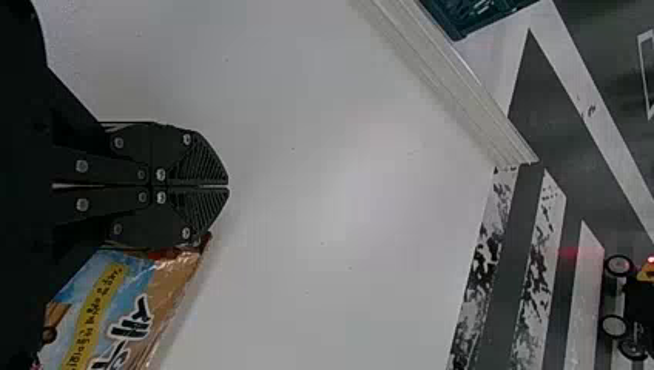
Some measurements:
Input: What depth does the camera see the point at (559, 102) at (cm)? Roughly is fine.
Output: Its depth is about 255 centimetres.
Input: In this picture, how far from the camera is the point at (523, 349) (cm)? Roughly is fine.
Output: That's 193 centimetres.
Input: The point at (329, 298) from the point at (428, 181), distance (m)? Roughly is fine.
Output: 0.16 metres
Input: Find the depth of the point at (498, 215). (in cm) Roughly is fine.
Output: The camera is 188 centimetres from the point at (498, 215).
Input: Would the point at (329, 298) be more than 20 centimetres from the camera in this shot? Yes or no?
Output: yes
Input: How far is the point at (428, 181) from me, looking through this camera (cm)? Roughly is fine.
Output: I'd estimate 35 centimetres.
